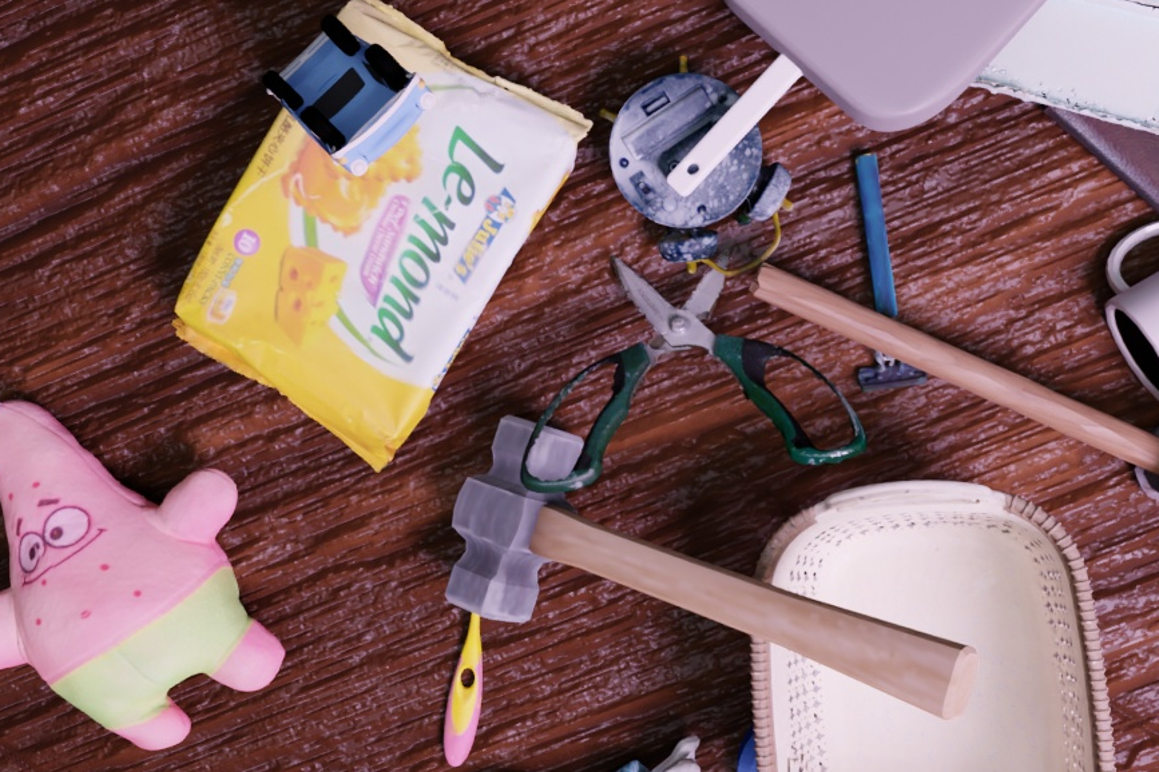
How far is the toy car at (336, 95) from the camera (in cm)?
62.4
